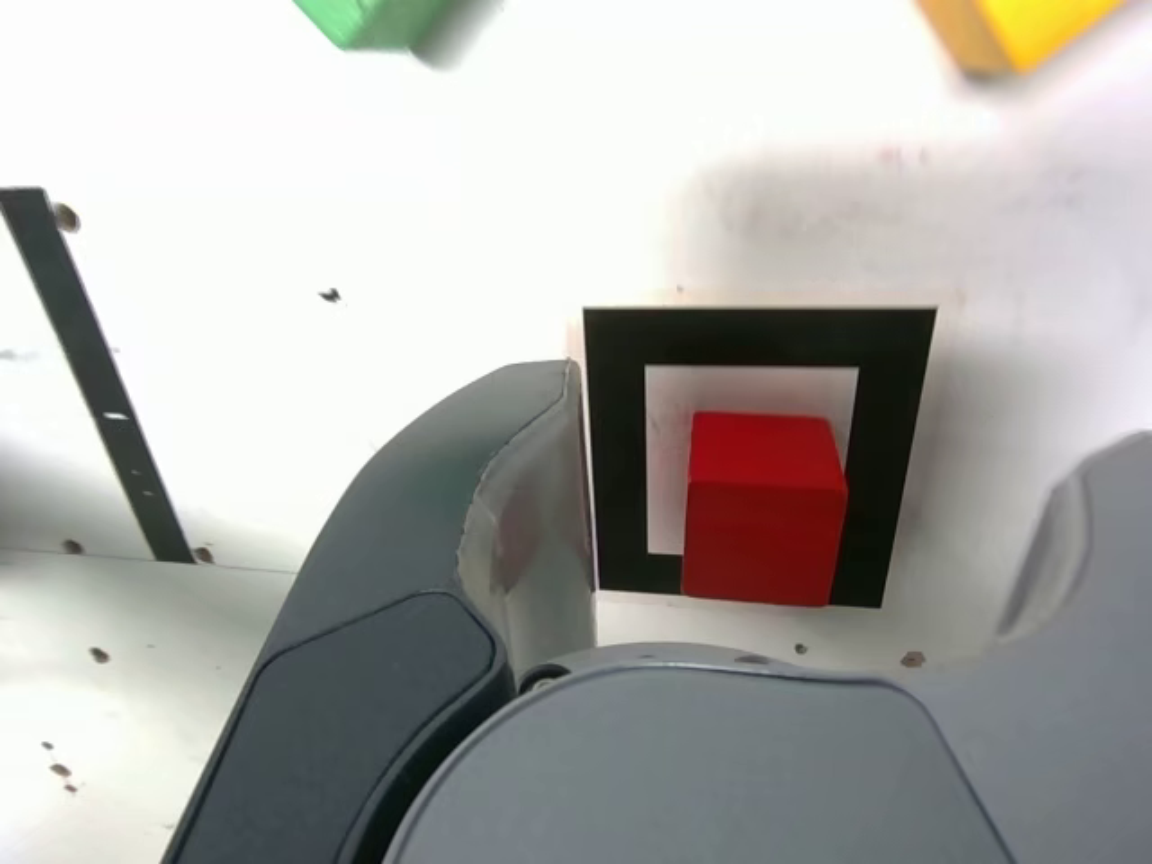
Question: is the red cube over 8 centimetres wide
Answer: no

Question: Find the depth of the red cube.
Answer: 18.1 centimetres

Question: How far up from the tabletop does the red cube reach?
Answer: 4.1 centimetres

